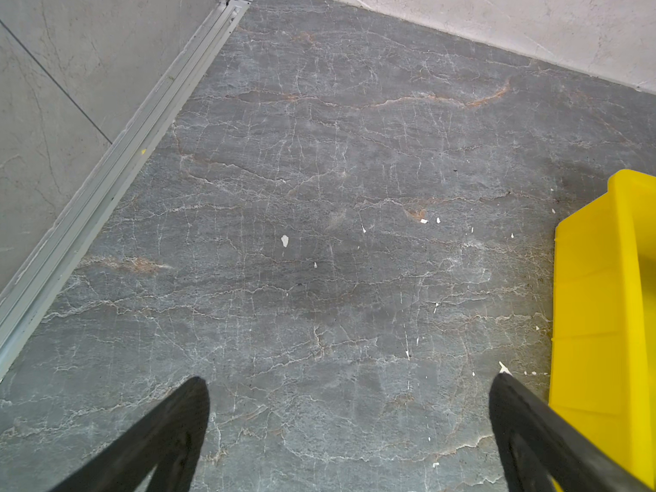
- Which is the more faraway one, the aluminium rail at <72, 236> or the surface at <612, 306>?
[a] the surface at <612, 306>
[b] the aluminium rail at <72, 236>
- b
- Which is the more faraway one, the surface at <106, 49> or the surface at <517, 327>?
[a] the surface at <106, 49>
[b] the surface at <517, 327>
- a
- Which is the more faraway one, the surface at <405, 319> or the surface at <633, 384>?
[a] the surface at <633, 384>
[b] the surface at <405, 319>
- b
- Which is the more faraway one, the surface at <495, 197> or the surface at <652, 469>?
[a] the surface at <652, 469>
[b] the surface at <495, 197>
- b
- How far off is the bin at <653, 321> from whoever took this picture?
[a] 1099 millimetres
[b] 507 millimetres
[c] 108 millimetres
[d] 234 millimetres
- d
- How far is it from the aluminium rail at <72, 236> over to the surface at <106, 49>?
[a] 384 millimetres
[b] 84 millimetres
[c] 179 millimetres
- c
